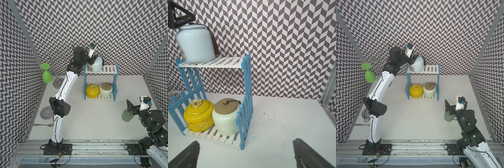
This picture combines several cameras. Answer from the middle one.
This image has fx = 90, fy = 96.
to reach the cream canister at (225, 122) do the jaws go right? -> No
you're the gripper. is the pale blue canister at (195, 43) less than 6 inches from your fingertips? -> No
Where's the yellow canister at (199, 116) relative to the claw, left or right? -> Left
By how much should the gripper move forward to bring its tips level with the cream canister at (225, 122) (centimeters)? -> 20.7 centimeters
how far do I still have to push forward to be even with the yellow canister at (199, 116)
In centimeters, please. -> 23.6 centimeters
